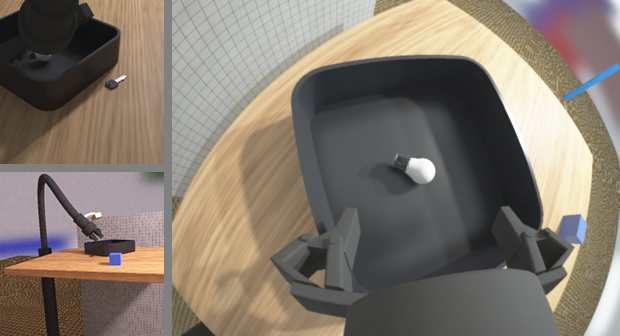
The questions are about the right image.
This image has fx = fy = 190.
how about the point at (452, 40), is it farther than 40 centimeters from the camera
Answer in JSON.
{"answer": false}
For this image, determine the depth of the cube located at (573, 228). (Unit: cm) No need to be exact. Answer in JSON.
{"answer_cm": 20}
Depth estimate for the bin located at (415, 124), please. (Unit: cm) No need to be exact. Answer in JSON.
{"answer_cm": 20}
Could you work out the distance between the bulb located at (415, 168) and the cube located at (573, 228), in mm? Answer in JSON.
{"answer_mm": 296}
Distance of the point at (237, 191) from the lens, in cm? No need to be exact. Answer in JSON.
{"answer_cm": 14}
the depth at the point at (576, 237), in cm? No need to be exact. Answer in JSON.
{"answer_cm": 19}
